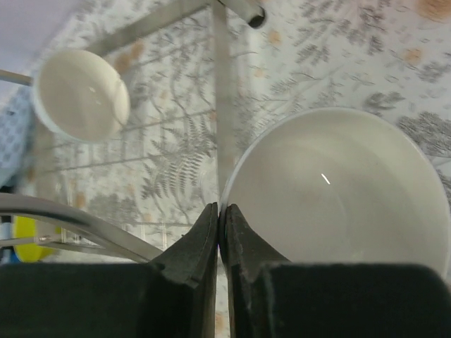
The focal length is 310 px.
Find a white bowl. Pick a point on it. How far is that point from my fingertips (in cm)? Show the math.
Where the fingertips would meet: pixel (222, 210), depth ~ 14.9 cm
White bowl: pixel (334, 188), depth ~ 17.3 cm
Forward = object depth - fingertip depth = 17.3 - 14.9 = 2.4 cm
Right of the fingertips ~ 6.3 cm
Down from the fingertips ~ -0.9 cm
Distance = sqrt(forward**2 + right**2 + down**2) = sqrt(2.4**2 + 6.3**2 + (-0.9)**2) = 6.8 cm
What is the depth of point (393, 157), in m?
0.16
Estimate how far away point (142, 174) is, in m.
0.45
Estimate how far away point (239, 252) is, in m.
0.09
